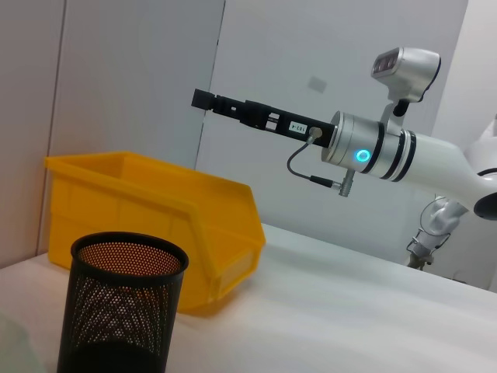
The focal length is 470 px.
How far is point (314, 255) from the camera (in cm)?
75.4
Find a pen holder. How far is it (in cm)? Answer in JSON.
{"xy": [124, 311], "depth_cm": 31.8}
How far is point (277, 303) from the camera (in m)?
0.557
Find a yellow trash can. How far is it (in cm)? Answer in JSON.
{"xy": [156, 203], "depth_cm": 46.5}
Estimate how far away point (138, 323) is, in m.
0.325
